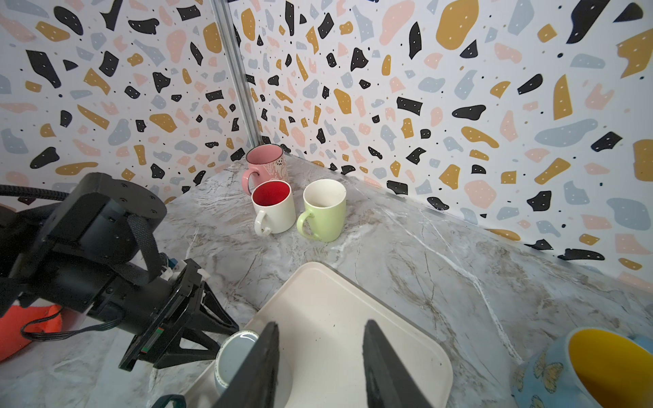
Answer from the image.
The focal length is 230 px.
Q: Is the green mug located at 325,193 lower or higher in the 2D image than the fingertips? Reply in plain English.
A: The green mug located at 325,193 is higher in the 2D image.
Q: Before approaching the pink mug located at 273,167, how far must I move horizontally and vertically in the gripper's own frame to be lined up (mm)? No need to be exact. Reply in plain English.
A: Aligning the claw with the pink mug located at 273,167 in the gripper's own frame takes 112 mm to the left and 74 mm down.
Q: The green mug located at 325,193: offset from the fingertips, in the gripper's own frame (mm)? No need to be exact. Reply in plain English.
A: It's 4 mm to the right, 105 mm down and 365 mm forward.
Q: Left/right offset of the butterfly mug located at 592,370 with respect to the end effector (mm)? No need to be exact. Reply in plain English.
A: I'd say 298 mm to the right.
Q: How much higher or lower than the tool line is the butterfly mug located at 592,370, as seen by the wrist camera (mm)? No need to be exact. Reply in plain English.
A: Nudge it 179 mm down.
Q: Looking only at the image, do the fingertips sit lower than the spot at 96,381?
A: No.
